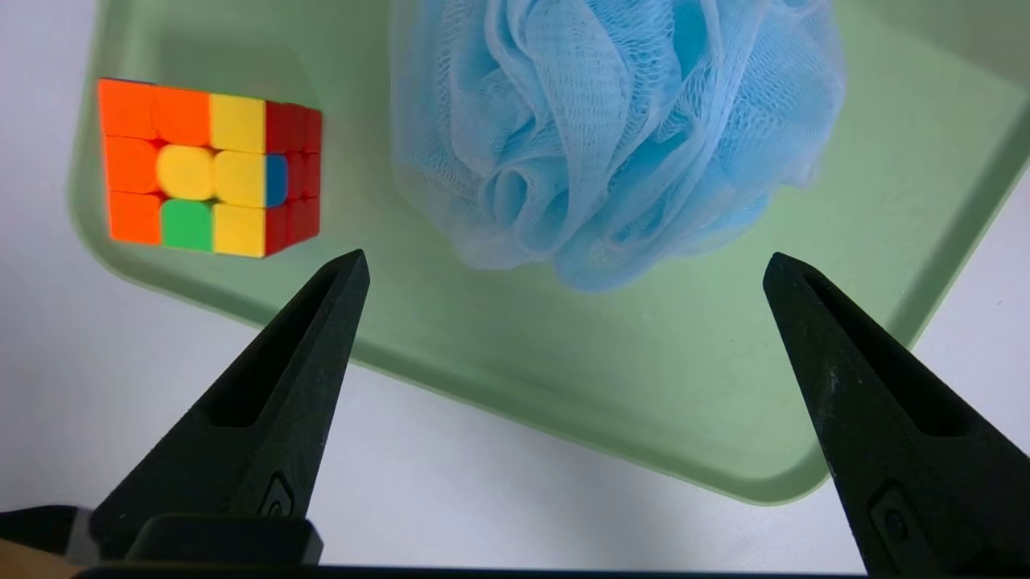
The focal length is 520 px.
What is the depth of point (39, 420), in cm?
26.4
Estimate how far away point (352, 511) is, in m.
0.279
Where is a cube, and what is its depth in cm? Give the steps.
Position in the image: (212, 162)
Edge pixels: (195, 250), (216, 94)
Span in pixels = √((216 − 195)² + (250 − 94)²) = 157 px
True span ≈ 5.4 cm
Distance = focal length × true span / span in pixels = 520 × 5.4 / 157 = 17.9 cm
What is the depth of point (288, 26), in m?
0.217
